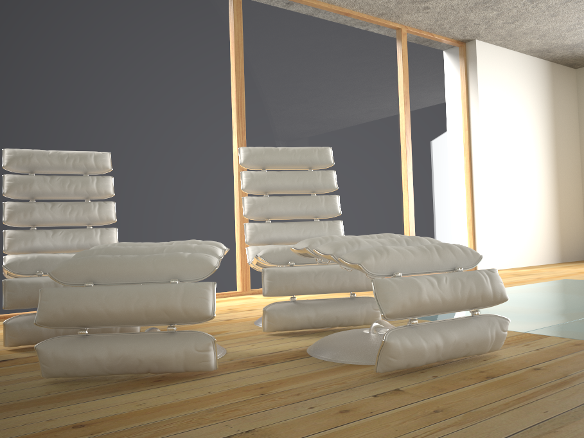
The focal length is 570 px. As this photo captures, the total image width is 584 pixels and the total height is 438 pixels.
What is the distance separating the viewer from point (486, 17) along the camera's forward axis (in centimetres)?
535

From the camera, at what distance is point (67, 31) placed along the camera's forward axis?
3652mm

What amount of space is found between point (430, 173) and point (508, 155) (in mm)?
1181

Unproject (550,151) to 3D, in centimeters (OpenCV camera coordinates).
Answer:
(310, -81, 677)

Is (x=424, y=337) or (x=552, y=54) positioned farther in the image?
(x=552, y=54)

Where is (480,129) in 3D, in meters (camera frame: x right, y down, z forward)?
(1.99, -0.94, 5.96)

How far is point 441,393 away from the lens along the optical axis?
5.07ft

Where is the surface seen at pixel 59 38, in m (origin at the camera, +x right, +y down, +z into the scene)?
(-1.47, -1.14, 3.62)

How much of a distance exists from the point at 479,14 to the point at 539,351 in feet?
13.6

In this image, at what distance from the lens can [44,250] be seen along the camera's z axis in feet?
9.88

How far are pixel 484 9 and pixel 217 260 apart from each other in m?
4.26

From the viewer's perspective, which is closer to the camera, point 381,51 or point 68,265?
point 68,265

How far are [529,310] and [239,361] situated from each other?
1.76 m

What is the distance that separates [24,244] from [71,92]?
117 centimetres

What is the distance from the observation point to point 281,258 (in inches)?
102

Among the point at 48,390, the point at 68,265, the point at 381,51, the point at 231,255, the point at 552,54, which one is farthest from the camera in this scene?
the point at 552,54

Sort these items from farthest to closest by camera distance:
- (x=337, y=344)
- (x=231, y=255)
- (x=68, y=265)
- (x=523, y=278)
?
(x=523, y=278) → (x=231, y=255) → (x=337, y=344) → (x=68, y=265)

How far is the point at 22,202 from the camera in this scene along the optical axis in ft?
9.96

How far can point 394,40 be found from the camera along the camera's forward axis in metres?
5.45

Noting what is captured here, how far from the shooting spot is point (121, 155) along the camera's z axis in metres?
3.83

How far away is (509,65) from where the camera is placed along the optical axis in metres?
6.33

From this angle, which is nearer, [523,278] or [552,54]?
[523,278]

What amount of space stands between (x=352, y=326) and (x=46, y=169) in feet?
6.20
